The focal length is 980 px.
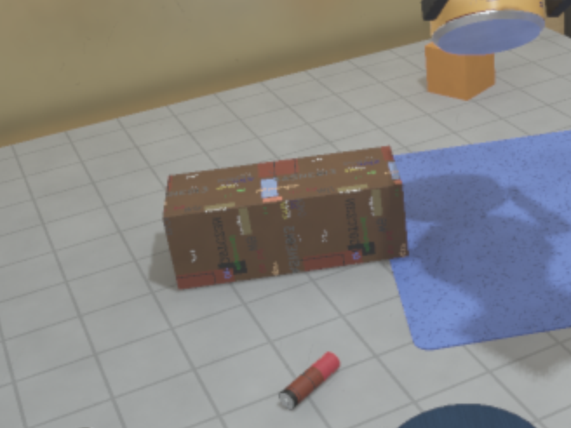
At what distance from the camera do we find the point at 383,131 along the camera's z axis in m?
1.031

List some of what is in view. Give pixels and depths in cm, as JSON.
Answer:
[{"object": "box", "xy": [284, 216], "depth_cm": 78.1}, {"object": "battery", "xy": [309, 380], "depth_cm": 66.6}]

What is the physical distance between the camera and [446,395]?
65.0cm

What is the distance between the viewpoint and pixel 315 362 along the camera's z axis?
2.231 feet

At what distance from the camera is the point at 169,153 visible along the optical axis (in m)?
1.051

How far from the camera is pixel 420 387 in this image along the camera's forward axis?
0.662 m

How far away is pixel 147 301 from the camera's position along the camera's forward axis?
805mm

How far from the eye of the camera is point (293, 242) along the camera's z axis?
79.3 cm
